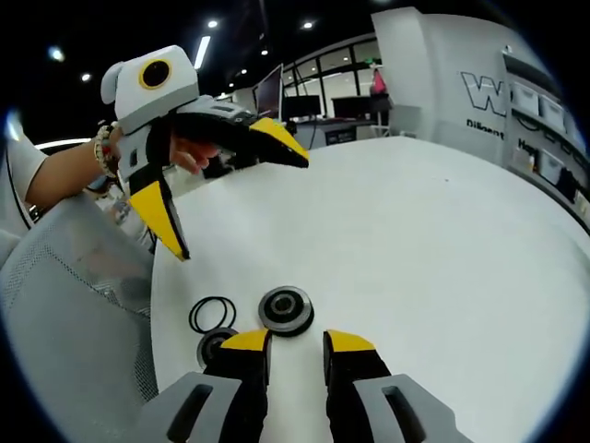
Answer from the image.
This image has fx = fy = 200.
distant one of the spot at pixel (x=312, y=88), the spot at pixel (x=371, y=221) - The spot at pixel (x=312, y=88)
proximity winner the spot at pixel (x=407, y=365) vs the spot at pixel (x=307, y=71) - The spot at pixel (x=407, y=365)
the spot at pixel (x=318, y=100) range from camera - 7.7 ft
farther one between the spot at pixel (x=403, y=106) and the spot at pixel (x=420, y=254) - The spot at pixel (x=403, y=106)
